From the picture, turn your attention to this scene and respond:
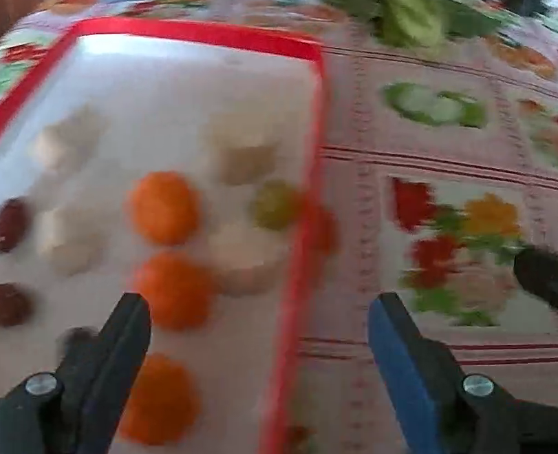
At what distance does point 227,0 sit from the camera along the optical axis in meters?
0.367

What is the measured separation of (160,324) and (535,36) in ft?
1.609

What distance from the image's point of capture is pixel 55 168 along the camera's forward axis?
0.211 m

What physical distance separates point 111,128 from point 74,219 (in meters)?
0.089

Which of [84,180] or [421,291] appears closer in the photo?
[421,291]

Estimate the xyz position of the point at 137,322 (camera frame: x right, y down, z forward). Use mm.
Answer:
(-36, 25, 104)

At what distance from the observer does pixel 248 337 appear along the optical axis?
0.180m

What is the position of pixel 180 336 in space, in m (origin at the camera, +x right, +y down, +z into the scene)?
(-0.042, 0.048, 0.177)

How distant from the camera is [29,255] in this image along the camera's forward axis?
0.190 meters

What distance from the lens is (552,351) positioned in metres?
0.183

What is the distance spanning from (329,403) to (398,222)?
0.106m

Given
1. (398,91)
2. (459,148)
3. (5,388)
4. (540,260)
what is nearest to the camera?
(540,260)

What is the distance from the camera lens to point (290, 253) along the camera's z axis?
0.198 metres

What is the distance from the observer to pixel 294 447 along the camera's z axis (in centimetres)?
15.6

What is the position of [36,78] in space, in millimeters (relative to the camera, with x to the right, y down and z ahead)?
(-171, -102, 249)

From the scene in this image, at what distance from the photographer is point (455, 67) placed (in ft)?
1.060

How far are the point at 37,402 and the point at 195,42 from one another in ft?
0.923

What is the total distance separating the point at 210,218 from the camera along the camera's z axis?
0.706 ft

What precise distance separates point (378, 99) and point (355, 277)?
145 millimetres

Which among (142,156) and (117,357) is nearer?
(117,357)

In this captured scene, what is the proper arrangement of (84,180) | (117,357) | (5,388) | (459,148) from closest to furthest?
(117,357), (5,388), (84,180), (459,148)

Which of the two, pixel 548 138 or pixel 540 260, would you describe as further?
pixel 548 138

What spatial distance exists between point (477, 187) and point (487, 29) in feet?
0.780
